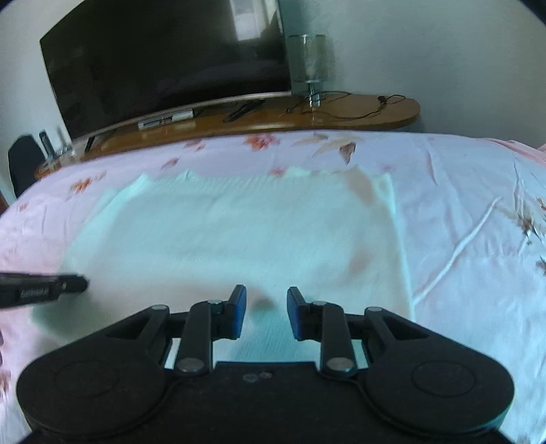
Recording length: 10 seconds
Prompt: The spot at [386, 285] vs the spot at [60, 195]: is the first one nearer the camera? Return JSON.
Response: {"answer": true}

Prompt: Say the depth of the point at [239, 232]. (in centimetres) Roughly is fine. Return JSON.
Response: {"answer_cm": 25}

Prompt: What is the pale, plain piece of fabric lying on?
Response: It is lying on a light sheet with a floral pattern.

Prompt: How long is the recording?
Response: The recording is 10 seconds long.

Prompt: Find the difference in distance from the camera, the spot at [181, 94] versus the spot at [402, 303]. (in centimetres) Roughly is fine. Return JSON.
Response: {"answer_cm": 66}

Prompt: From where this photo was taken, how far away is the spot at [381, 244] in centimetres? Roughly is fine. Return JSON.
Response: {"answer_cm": 20}

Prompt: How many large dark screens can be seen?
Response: Just one

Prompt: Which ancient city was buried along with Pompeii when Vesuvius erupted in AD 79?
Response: Herculaneum

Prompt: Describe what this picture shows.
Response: A black robot gripper is held over a pale cloth spread on a flower-patterned sheet, with a wooden surface holding a dark screen and a clear glass object behind it.

